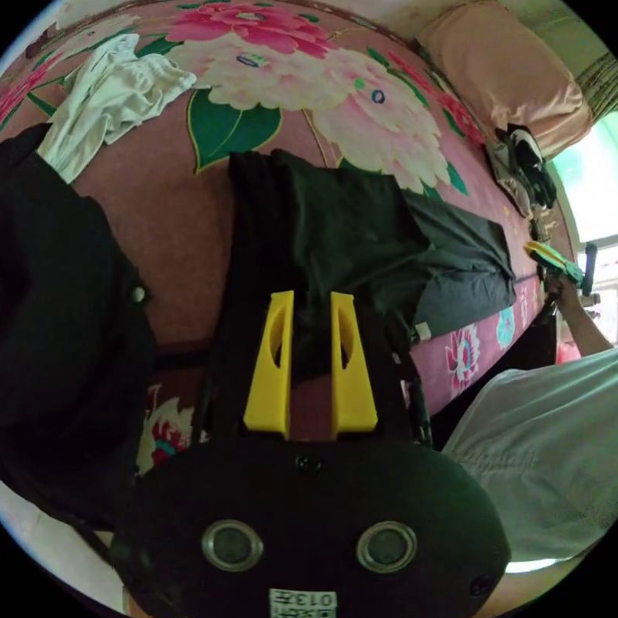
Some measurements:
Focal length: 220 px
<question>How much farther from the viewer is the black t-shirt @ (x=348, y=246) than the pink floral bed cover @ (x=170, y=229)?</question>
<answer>Approx. 7.5 cm</answer>
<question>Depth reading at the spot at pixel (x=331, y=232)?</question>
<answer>Approx. 26.2 cm</answer>
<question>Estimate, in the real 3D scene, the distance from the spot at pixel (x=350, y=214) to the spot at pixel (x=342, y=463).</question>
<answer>Approx. 29.2 cm</answer>
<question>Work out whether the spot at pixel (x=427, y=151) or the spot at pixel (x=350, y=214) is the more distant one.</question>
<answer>The spot at pixel (x=427, y=151)</answer>
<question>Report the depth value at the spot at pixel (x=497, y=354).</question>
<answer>Approx. 46.1 cm</answer>
